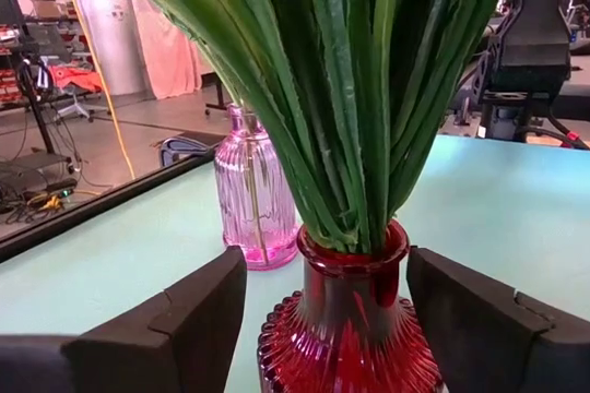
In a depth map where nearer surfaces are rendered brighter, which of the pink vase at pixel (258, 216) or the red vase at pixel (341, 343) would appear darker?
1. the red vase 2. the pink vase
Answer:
2.
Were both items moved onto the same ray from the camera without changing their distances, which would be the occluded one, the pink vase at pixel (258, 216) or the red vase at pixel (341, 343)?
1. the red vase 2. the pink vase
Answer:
2.
